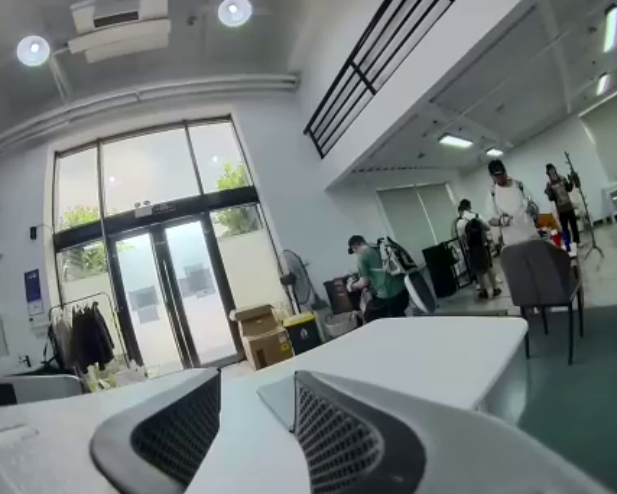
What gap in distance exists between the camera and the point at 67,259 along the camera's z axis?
78.37 inches

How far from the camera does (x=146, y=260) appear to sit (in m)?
2.57

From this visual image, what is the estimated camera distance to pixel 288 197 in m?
3.47

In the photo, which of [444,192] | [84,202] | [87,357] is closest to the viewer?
[87,357]

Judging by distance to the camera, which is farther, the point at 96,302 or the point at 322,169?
the point at 322,169

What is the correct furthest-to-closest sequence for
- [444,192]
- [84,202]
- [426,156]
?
[444,192], [426,156], [84,202]

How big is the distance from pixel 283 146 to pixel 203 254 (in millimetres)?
2338

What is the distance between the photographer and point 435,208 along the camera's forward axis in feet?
17.14

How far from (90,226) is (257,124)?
3304mm

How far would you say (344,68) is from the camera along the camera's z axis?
2767mm

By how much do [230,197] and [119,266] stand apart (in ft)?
6.66

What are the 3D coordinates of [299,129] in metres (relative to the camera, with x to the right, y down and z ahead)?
(-0.092, -2.234, 3.961)

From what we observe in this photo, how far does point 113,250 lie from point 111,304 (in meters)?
0.80

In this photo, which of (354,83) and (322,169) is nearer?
(354,83)

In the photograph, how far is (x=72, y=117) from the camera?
197.8 centimetres

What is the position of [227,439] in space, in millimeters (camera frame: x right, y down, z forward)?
(-136, 374, 312)

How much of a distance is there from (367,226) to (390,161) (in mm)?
1401

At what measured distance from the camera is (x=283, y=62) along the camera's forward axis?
3715mm

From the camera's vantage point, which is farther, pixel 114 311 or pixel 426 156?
pixel 426 156

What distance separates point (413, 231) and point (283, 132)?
3272mm

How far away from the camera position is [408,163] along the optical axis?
4.57 m

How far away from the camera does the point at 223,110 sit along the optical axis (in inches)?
140.48

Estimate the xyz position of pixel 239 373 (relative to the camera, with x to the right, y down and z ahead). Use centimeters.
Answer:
(-80.6, 158.4, 236.5)
